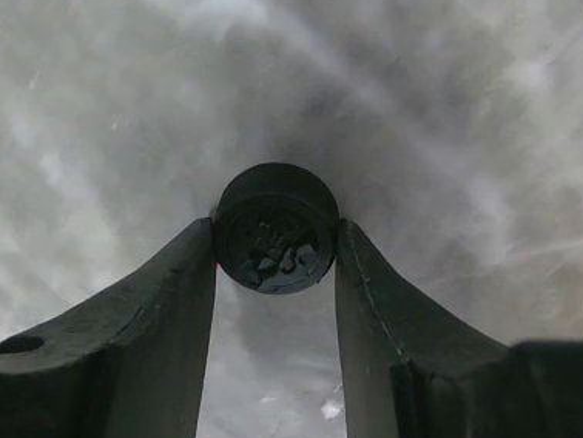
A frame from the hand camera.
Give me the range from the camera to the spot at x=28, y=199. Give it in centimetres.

15.4 cm.

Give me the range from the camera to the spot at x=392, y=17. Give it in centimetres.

12.3 cm.

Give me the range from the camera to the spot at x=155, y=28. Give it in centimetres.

12.8 cm.

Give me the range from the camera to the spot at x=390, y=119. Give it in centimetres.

13.5 cm.

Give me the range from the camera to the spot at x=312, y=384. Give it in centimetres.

18.1 cm.

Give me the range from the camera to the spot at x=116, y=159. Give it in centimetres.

14.6 cm.

